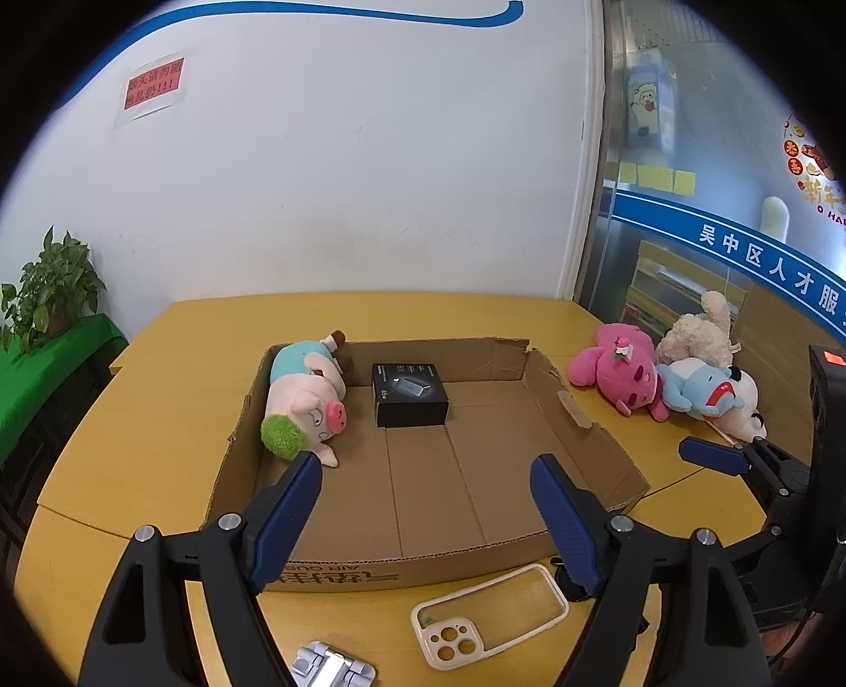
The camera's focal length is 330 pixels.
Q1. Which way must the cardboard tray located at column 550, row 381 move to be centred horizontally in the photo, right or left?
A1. Left

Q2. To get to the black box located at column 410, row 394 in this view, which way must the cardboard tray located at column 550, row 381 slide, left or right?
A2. Left

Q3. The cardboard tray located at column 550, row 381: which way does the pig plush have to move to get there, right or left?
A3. Right

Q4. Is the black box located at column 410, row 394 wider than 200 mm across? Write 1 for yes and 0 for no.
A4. 0

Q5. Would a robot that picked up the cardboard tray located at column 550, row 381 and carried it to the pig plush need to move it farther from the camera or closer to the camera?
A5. Closer

